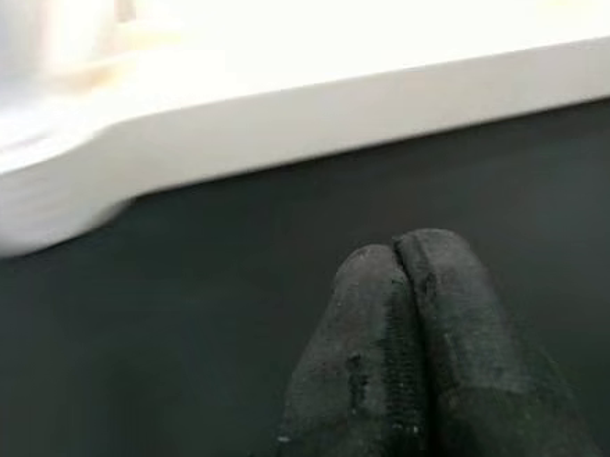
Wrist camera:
Relative to the camera, the point at (545,450) sits at a depth of 5.4 centimeters.
From the viewpoint of this photo, the point at (72,199) is 22.2 centimeters away.
The camera is separated from the point at (349,443) by 5.8 centimeters.
